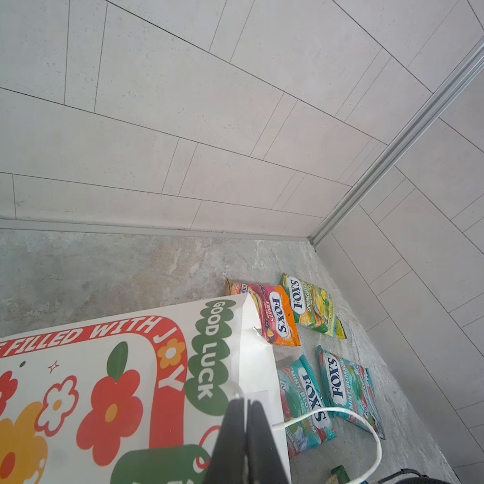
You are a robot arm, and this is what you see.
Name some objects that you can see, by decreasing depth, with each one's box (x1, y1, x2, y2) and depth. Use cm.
- Fox's candy packet: [282, 273, 346, 339], 66.2 cm
- Fox's candy packet: [317, 345, 385, 439], 58.2 cm
- Fox's candy packet: [226, 279, 301, 346], 57.0 cm
- Fox's candy packet: [278, 355, 336, 458], 51.0 cm

